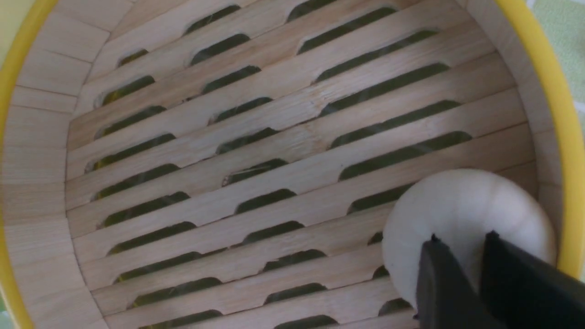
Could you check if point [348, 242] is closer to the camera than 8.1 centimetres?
No
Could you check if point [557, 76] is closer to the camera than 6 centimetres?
No
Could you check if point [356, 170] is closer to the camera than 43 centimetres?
Yes
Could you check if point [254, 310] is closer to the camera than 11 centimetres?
No
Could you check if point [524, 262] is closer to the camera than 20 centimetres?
Yes
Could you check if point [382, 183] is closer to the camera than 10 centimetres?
No
